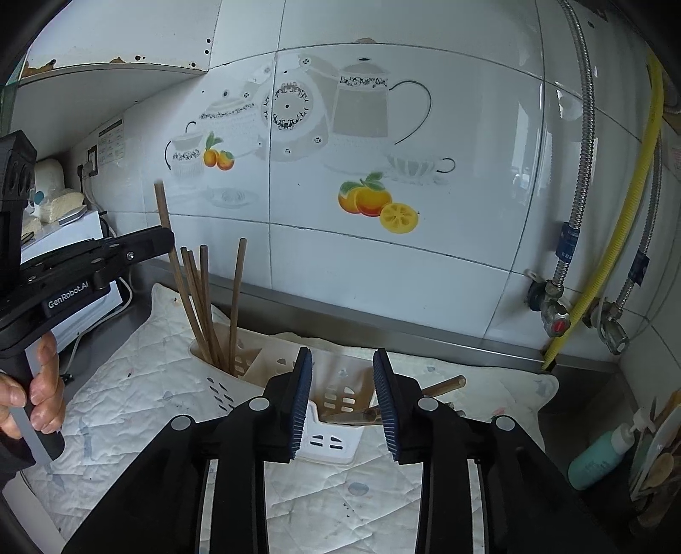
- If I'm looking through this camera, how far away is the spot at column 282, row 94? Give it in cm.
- 25.8 cm
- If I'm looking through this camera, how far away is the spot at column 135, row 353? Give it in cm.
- 38.0 cm
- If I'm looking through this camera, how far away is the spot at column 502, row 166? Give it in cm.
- 22.9 cm
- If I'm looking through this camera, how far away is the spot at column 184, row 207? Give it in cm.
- 38.8 cm
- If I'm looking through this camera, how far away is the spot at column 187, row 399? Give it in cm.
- 32.6 cm
